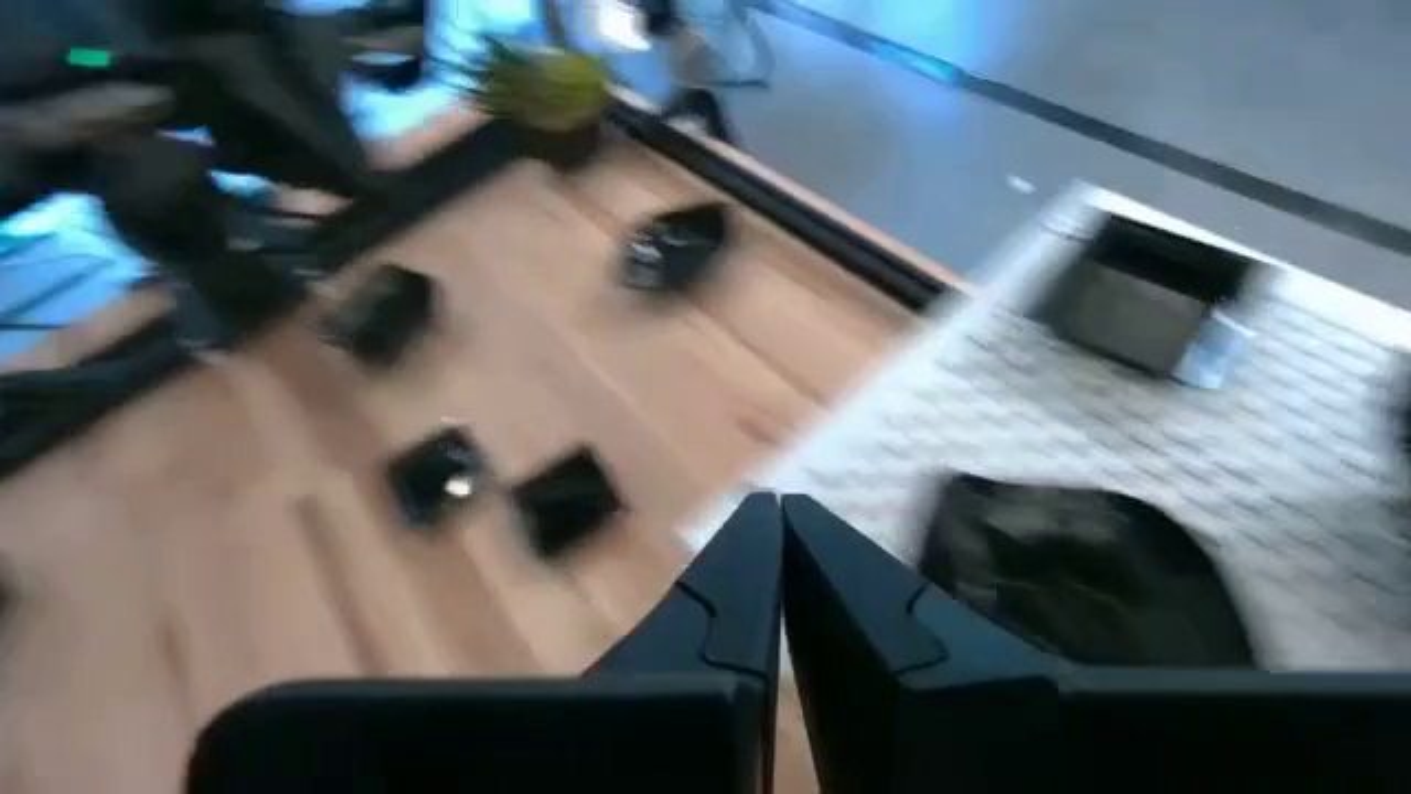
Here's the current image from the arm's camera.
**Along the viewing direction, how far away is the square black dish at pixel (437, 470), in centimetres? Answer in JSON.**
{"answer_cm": 47.2}

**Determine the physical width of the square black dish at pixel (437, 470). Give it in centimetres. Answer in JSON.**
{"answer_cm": 6.0}

